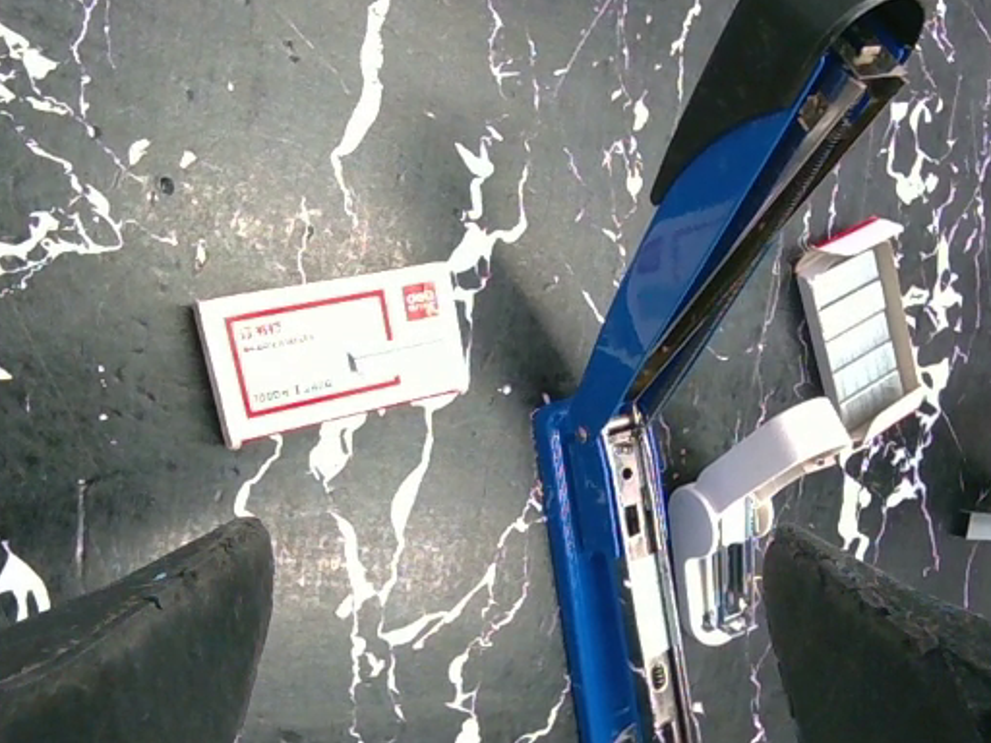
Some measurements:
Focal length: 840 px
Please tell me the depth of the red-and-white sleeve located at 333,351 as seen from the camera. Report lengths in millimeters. The camera is 225 mm from the red-and-white sleeve located at 333,351.
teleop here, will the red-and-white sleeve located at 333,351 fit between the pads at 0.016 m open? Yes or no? no
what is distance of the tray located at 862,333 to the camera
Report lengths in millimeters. Its depth is about 329 mm.
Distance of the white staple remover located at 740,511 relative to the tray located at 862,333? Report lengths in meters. It's about 0.10 m.
